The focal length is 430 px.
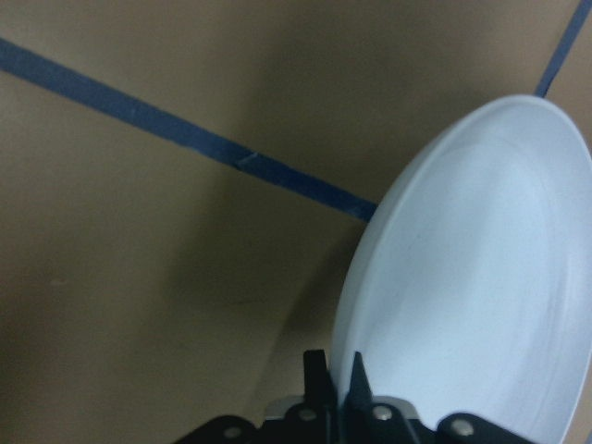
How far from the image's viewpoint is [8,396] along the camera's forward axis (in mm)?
176

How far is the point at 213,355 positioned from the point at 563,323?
204 millimetres

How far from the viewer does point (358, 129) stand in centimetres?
19.9

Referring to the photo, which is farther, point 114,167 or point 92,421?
point 92,421

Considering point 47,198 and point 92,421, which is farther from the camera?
point 92,421

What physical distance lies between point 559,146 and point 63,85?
22.4 cm

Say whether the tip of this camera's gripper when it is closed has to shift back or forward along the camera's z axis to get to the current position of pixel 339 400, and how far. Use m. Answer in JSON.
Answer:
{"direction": "back", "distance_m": 0.033}

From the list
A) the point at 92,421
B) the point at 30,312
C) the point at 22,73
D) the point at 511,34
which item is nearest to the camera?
the point at 22,73

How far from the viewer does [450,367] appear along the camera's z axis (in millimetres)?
234

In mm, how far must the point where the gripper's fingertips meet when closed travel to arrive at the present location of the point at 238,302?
62

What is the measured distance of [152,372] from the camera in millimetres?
196

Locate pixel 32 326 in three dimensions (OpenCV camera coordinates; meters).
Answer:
(-0.107, 0.041, 0.172)

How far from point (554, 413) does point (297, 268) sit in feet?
0.575

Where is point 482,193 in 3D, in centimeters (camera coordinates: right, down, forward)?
(9.1, -1.5, 21.2)

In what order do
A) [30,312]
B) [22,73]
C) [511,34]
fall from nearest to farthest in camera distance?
[22,73] → [30,312] → [511,34]

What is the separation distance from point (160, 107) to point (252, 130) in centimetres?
3.8

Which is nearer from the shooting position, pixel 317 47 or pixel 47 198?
pixel 47 198

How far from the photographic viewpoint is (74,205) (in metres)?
0.165

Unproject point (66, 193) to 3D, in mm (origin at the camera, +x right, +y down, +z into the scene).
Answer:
(-88, -11, 162)

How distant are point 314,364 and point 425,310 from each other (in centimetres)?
9.4

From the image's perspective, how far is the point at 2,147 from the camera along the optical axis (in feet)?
0.494

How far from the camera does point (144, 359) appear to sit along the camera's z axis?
193 mm

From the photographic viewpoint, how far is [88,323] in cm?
17.9

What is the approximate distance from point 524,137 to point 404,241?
7.7 cm

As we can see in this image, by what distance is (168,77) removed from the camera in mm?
164

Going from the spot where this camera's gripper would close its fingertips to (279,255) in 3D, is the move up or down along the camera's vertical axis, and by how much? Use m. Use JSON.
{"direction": "up", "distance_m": 0.042}

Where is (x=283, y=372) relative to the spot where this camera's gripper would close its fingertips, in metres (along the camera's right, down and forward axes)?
(-0.020, 0.020, 0.063)
